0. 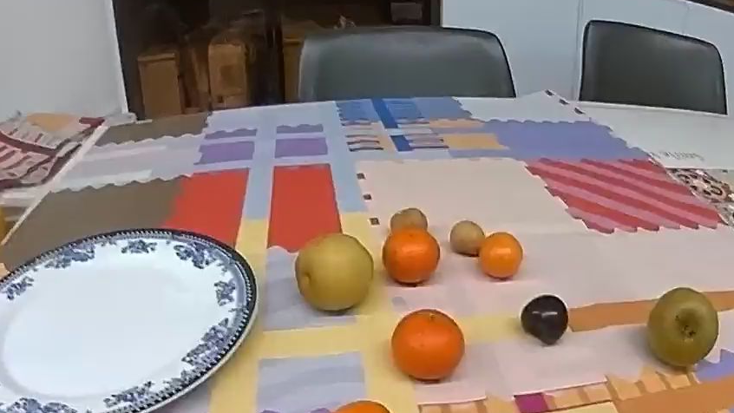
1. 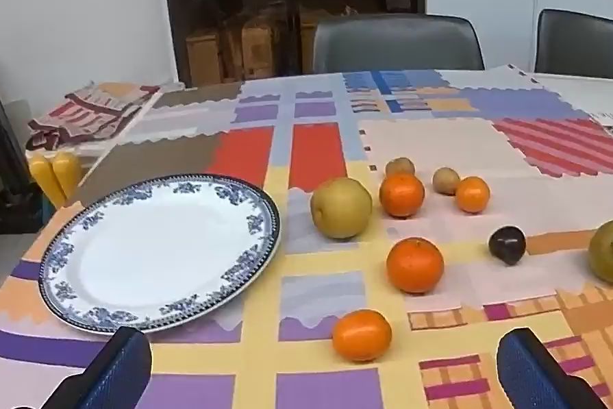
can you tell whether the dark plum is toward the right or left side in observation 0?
right
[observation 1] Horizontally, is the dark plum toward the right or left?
right
